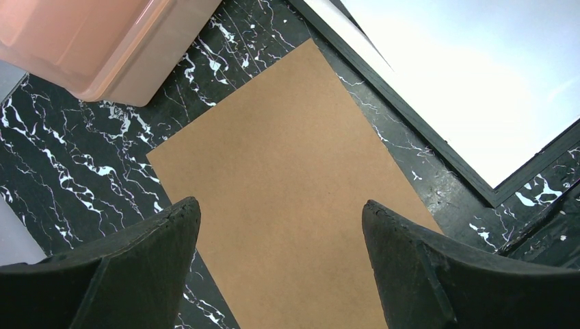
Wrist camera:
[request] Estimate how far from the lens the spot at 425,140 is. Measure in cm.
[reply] Approx. 38 cm
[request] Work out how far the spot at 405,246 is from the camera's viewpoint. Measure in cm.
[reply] Approx. 10 cm
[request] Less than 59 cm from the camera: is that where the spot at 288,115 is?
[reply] Yes
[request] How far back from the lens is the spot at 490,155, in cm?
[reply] Approx. 36 cm
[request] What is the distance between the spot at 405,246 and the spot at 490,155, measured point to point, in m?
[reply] Approx. 0.34 m
